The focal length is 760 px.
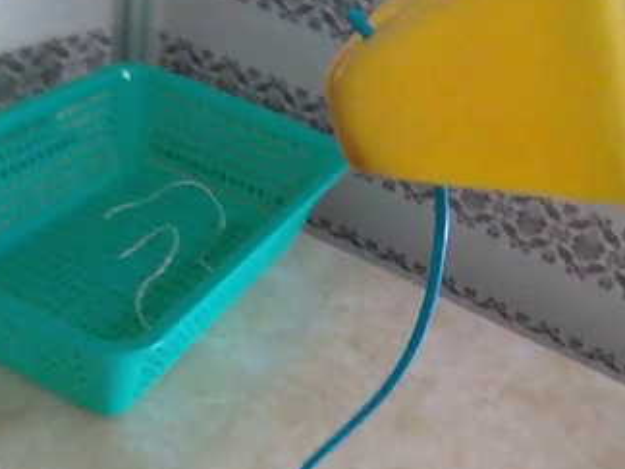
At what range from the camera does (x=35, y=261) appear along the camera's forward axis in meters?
0.654

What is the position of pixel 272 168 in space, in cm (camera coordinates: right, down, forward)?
(-3.7, -6.3, 73.8)

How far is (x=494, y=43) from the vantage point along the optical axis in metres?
0.086

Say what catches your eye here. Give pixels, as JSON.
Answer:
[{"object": "thin blue wire strand", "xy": [434, 271]}]

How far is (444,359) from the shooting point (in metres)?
0.645

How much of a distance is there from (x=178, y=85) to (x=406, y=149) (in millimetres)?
687

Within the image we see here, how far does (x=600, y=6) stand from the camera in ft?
0.264

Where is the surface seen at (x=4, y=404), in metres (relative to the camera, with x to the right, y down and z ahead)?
(-0.210, 0.116, 0.530)

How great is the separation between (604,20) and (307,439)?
1.645ft

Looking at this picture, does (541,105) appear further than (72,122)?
No

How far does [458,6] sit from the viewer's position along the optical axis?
0.087 metres

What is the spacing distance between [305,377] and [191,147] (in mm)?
284

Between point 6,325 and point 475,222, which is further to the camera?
point 475,222

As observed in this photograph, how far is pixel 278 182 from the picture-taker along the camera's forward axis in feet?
2.423

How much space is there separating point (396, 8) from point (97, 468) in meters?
0.458

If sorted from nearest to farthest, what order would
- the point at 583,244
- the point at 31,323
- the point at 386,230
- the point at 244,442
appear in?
the point at 31,323 < the point at 244,442 < the point at 583,244 < the point at 386,230

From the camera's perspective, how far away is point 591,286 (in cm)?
71.9

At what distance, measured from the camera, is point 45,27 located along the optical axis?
76.7cm
